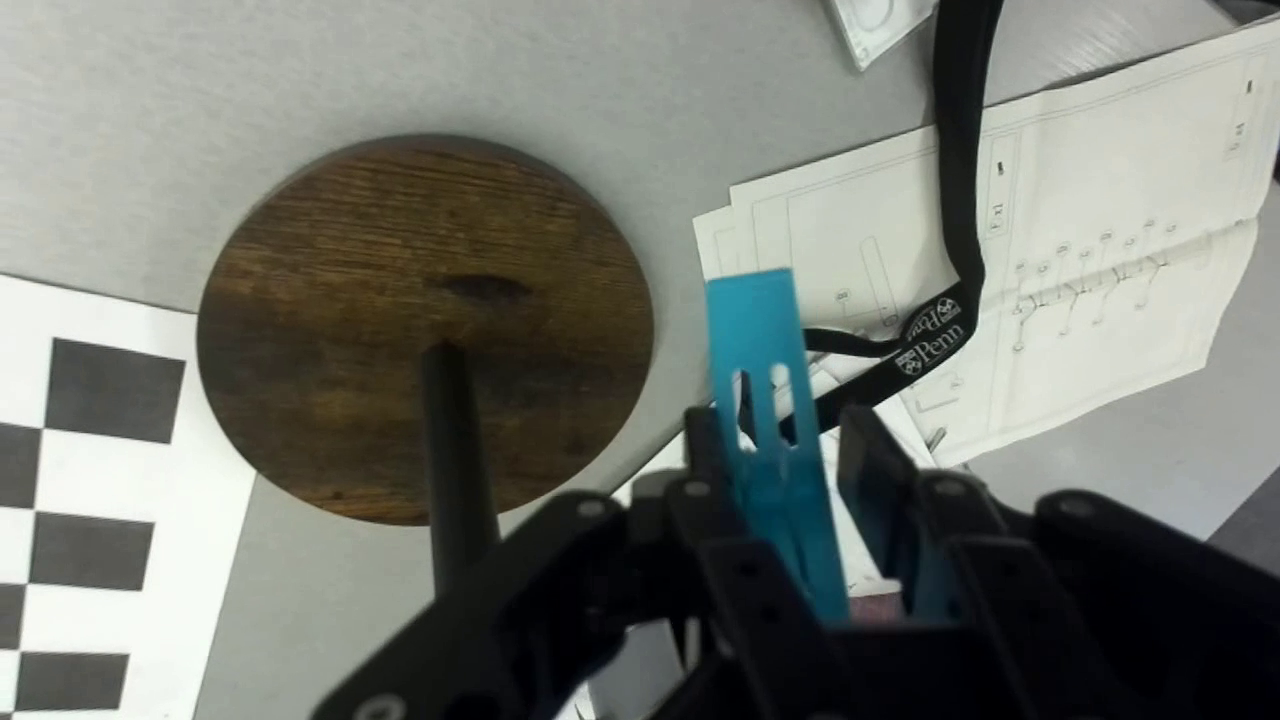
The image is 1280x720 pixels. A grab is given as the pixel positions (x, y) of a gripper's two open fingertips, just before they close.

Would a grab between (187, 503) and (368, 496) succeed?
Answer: No

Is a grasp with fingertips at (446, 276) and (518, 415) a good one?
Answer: No

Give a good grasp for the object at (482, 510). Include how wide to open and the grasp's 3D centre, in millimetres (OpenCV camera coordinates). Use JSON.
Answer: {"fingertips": [[346, 501], [562, 475]], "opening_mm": 61, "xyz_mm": [-53, 37, 214]}

